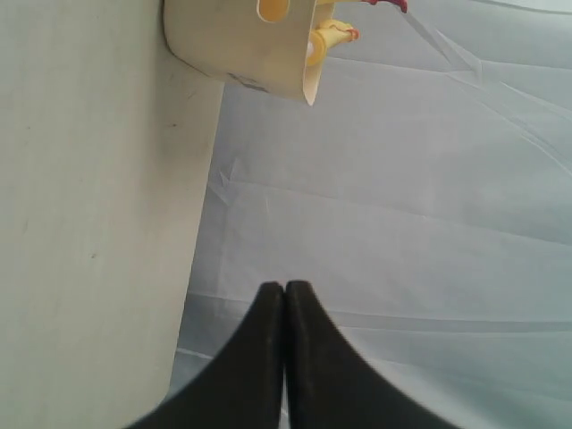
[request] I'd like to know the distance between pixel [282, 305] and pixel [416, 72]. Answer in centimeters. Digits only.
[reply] 74.0
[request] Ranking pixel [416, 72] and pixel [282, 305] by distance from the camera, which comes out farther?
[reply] pixel [416, 72]
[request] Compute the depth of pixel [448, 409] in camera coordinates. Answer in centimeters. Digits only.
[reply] 78.2
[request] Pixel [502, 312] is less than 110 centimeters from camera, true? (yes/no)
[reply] Yes.
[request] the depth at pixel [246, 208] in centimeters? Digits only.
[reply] 81.6
